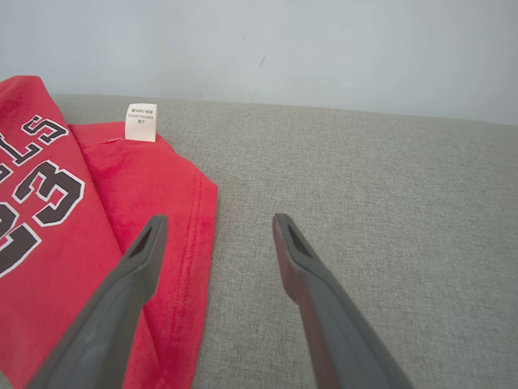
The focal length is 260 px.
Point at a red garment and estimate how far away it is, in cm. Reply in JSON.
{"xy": [134, 166], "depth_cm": 20.2}
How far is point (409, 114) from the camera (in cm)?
41.6
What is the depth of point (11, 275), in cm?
15.8
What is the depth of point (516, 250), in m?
0.168
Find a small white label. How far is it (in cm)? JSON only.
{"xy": [141, 114], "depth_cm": 21.1}
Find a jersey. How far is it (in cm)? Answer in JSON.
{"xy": [2, 250], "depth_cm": 16.9}
